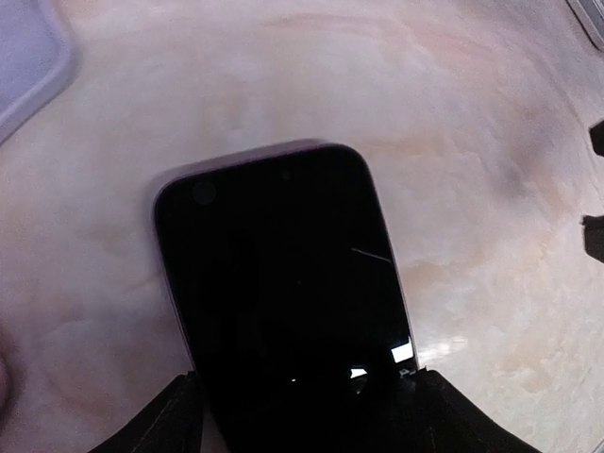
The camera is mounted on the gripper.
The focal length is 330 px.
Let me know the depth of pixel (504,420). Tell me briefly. From where the picture was taken, pixel (504,420) is about 12.4 cm away.
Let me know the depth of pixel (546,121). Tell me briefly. From where the picture was taken, pixel (546,121) is about 15.5 cm away.
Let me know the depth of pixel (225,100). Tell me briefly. From where the picture was taken, pixel (225,100) is about 11.0 cm away.
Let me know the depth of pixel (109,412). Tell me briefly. From where the picture was taken, pixel (109,412) is about 8.8 cm away.
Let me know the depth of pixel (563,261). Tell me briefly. From where the picture was taken, pixel (563,261) is about 14.4 cm away.
